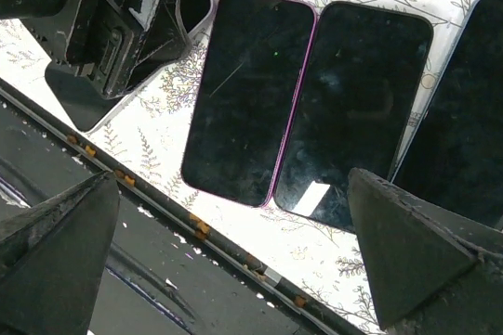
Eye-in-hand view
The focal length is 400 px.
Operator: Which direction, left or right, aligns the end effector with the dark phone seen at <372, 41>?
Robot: right
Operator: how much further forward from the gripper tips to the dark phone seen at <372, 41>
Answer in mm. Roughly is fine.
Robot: 126 millimetres
